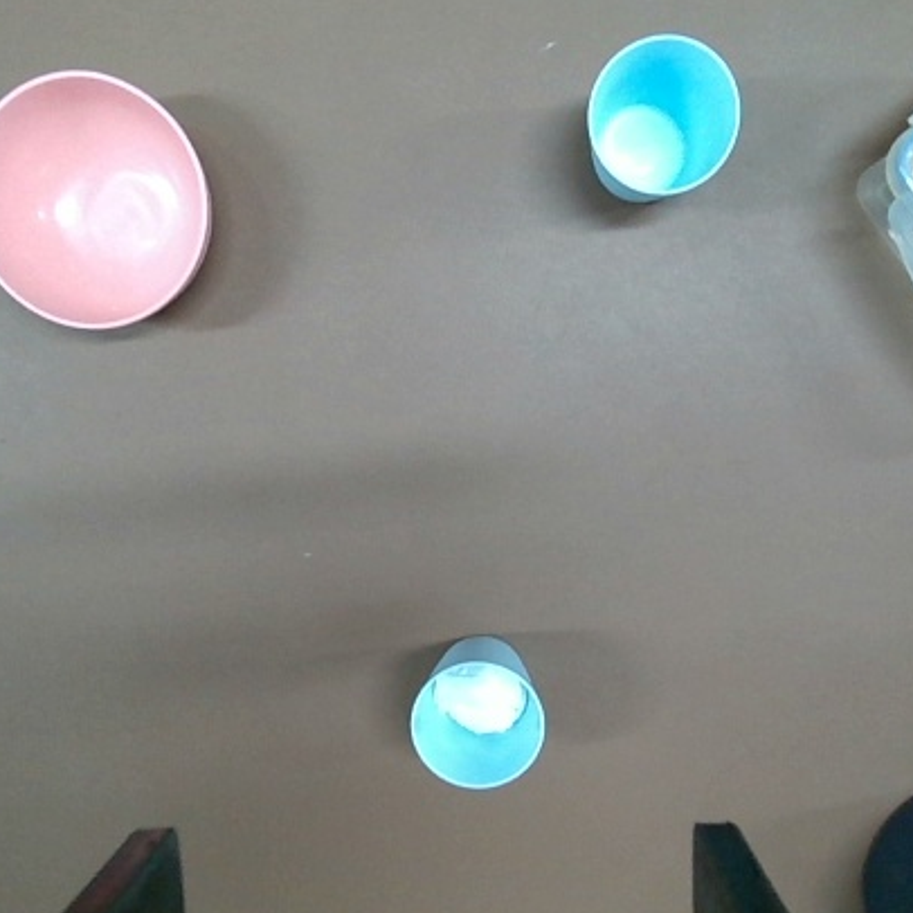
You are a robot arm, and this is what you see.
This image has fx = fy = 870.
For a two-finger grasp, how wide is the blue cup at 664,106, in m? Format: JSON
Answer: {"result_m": 0.084}
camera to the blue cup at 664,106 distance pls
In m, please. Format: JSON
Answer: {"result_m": 0.502}
